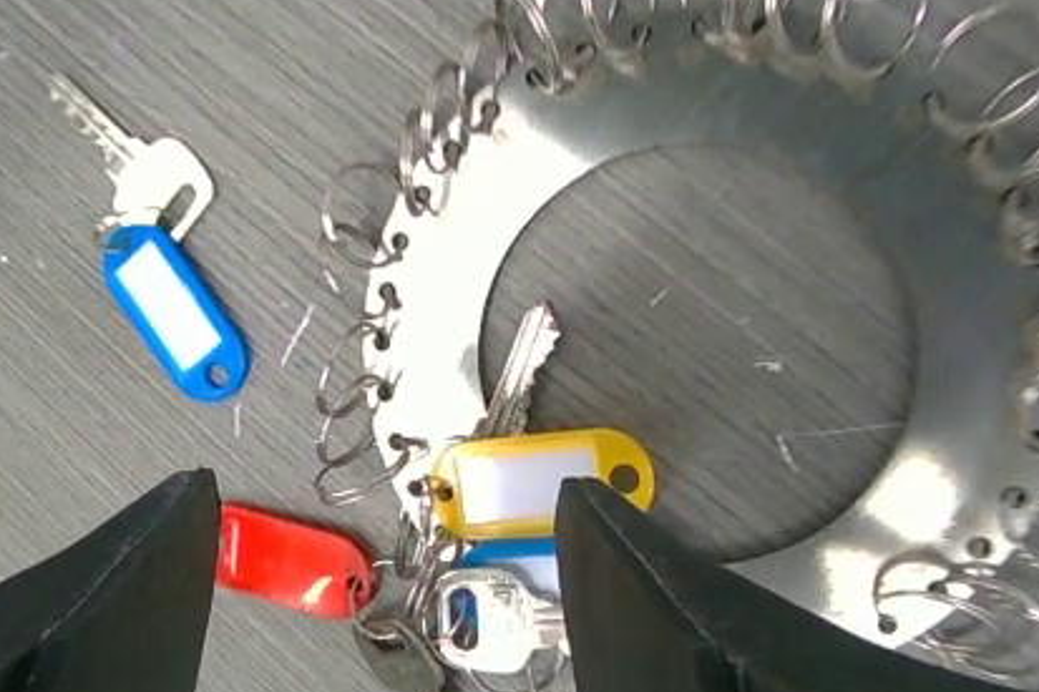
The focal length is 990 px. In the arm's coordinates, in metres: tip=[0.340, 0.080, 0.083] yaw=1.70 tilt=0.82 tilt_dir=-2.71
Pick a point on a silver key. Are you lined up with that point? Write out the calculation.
Silver key: pixel (398, 658)
Where the gripper would land if lowered straight down: (483, 431)
Error right in the picture ~ -0.022 m
Error up in the picture ~ -0.057 m
Picture right, in the arm's axes = (cos(yaw), sin(yaw)) = (cos(1.70), sin(1.70)) = (-0.129, 0.992)
Picture up, in the arm's axes = (-sin(yaw), cos(yaw)) = (-0.992, -0.129)
Move = error right * picture right + error up * picture up = -0.022 * (-0.129, 0.992) + (-0.057) * (-0.992, -0.129) = (0.059, -0.014) m
Target = tip + move = (0.340, 0.080) + (0.059, -0.014) = (0.399, 0.066) m
Length of the move = sqrt(0.059**2 + (-0.014)**2) = 0.061 m
Lined up (within 0.02 m)? 0.061 >= 0.02, so no
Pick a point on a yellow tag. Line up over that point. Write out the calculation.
Yellow tag: pixel (494, 481)
Where the gripper would land if lowered straight down: (483, 431)
Error right in the picture ~ 0.003 m
Error up in the picture ~ -0.010 m
Picture right, in the arm's axes = (cos(yaw), sin(yaw)) = (cos(1.70), sin(1.70)) = (-0.129, 0.992)
Picture up, in the arm's axes = (-sin(yaw), cos(yaw)) = (-0.992, -0.129)
Move = error right * picture right + error up * picture up = 0.003 * (-0.129, 0.992) + (-0.010) * (-0.992, -0.129) = (0.010, 0.004) m
Target = tip + move = (0.340, 0.080) + (0.010, 0.004) = (0.350, 0.084) m
Length of the move = sqrt(0.010**2 + 0.004**2) = 0.011 m
Lined up before the move (within 0.02 m)? 0.011 < 0.02, so yes
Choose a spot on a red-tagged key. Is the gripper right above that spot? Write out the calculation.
Red-tagged key: pixel (303, 567)
Where the gripper would land if lowered straight down: (483, 431)
Error right in the picture ~ -0.045 m
Error up in the picture ~ -0.036 m
Picture right, in the arm's axes = (cos(yaw), sin(yaw)) = (cos(1.70), sin(1.70)) = (-0.129, 0.992)
Picture up, in the arm's axes = (-sin(yaw), cos(yaw)) = (-0.992, -0.129)
Move = error right * picture right + error up * picture up = -0.045 * (-0.129, 0.992) + (-0.036) * (-0.992, -0.129) = (0.042, -0.040) m
Target = tip + move = (0.340, 0.080) + (0.042, -0.040) = (0.382, 0.040) m
Length of the move = sqrt(0.042**2 + (-0.040)**2) = 0.058 m
Lined up (within 0.02 m)? 0.058 >= 0.02, so no
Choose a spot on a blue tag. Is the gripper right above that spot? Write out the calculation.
Blue tag: pixel (152, 278)
Where the gripper would land if lowered straight down: (483, 431)
Error right in the picture ~ -0.082 m
Error up in the picture ~ 0.033 m
Picture right, in the arm's axes = (cos(yaw), sin(yaw)) = (cos(1.70), sin(1.70)) = (-0.129, 0.992)
Picture up, in the arm's axes = (-sin(yaw), cos(yaw)) = (-0.992, -0.129)
Move = error right * picture right + error up * picture up = -0.082 * (-0.129, 0.992) + 0.033 * (-0.992, -0.129) = (-0.022, -0.086) m
Target = tip + move = (0.340, 0.080) + (-0.022, -0.086) = (0.318, -0.006) m
Length of the move = sqrt((-0.022)**2 + (-0.086)**2) = 0.089 m
Lined up (within 0.02 m)? 0.089 >= 0.02, so no
